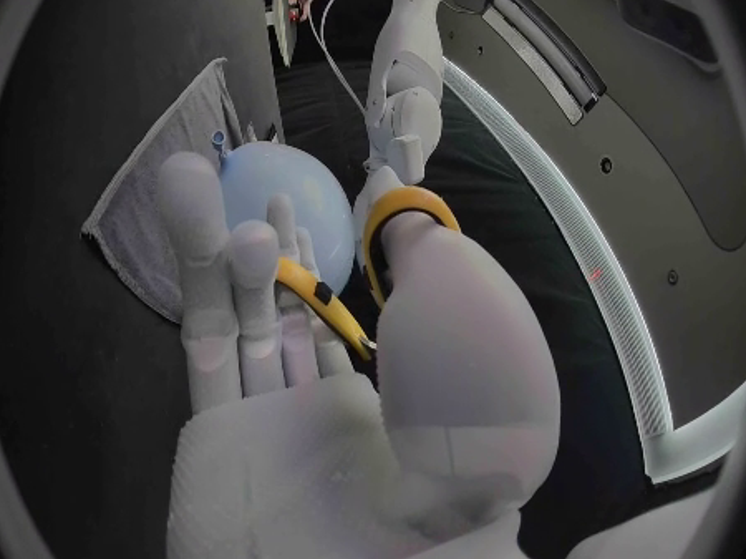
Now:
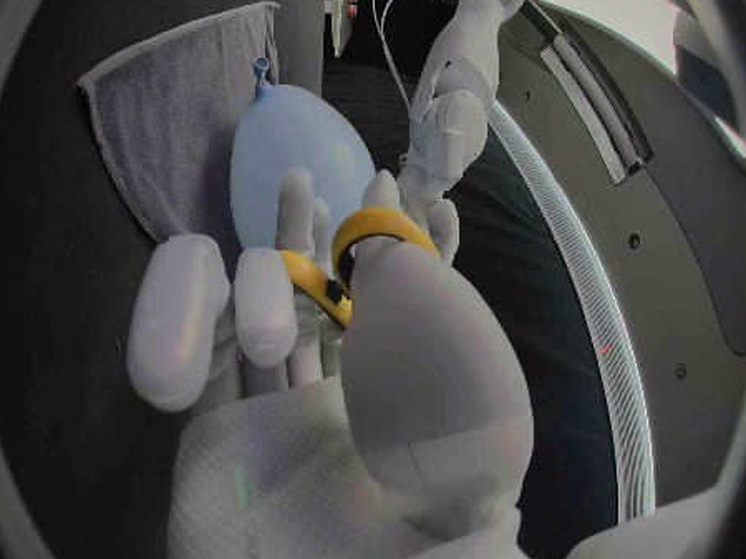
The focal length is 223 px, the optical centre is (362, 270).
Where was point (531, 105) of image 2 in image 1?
[484, 58]
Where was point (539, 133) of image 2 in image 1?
[497, 83]
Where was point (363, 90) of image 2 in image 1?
[319, 90]
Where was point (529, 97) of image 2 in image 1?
[482, 50]
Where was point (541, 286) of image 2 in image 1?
[523, 230]
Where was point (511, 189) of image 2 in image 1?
[479, 146]
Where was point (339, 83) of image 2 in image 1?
[293, 89]
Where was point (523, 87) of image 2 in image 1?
[474, 42]
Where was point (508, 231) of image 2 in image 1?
[482, 187]
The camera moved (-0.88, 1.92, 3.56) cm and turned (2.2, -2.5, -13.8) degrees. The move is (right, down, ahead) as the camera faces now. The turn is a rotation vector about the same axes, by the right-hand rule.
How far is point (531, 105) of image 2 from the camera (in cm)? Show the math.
Match in image 1: (484, 58)
Lens distortion: too large to triangulate
Estimated depth ≈ 135.8 cm
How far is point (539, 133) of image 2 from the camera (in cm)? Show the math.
Match in image 1: (497, 83)
Lens distortion: too large to triangulate
Estimated depth ≈ 131.0 cm
